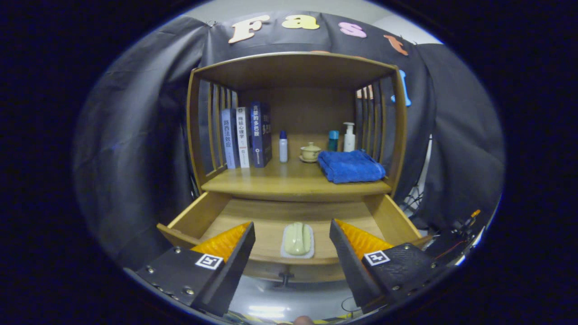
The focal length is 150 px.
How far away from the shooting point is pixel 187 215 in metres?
0.273

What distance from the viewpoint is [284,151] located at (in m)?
0.592

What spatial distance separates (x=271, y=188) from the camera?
1.237ft

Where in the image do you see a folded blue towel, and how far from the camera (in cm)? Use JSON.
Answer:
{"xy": [351, 166], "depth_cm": 38.5}

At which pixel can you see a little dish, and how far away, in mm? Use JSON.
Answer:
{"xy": [297, 241], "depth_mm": 291}

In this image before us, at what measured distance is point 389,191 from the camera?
13.30 inches

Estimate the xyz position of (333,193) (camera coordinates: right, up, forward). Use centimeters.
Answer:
(10.2, -7.1, 34.6)

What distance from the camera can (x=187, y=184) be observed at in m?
0.686

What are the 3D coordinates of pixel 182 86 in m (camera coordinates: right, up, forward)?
(-0.585, 0.503, 0.494)

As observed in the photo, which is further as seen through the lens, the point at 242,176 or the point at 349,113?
the point at 349,113

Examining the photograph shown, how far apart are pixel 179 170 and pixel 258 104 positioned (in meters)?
0.597

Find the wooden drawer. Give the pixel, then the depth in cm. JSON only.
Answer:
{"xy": [271, 216], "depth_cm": 42.4}

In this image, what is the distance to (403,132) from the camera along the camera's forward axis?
0.280 metres

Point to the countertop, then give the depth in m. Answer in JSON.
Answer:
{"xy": [289, 180], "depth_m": 0.419}

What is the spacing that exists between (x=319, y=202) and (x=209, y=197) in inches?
14.02

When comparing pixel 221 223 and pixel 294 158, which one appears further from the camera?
pixel 294 158

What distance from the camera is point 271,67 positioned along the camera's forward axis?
337mm

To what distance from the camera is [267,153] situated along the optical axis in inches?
23.15

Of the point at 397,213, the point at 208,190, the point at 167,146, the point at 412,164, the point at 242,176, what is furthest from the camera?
the point at 412,164

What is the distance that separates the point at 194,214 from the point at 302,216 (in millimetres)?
310

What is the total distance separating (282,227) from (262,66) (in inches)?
20.81
